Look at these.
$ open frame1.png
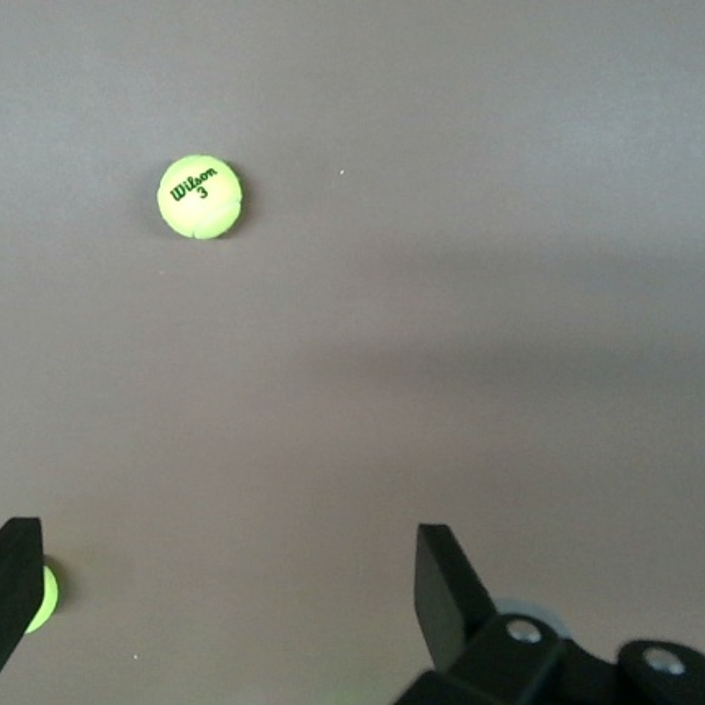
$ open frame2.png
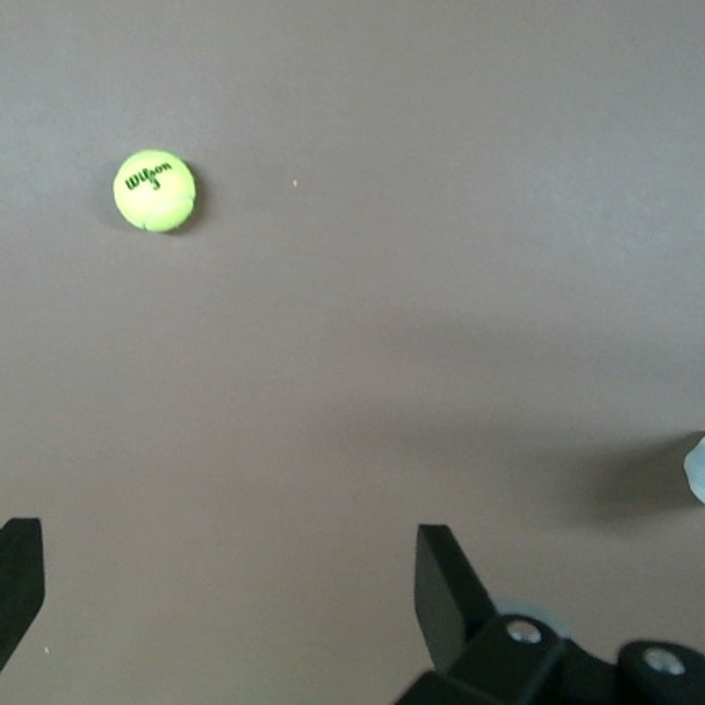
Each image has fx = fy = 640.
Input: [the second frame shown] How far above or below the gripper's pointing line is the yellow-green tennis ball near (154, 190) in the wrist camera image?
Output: 13.6 centimeters up
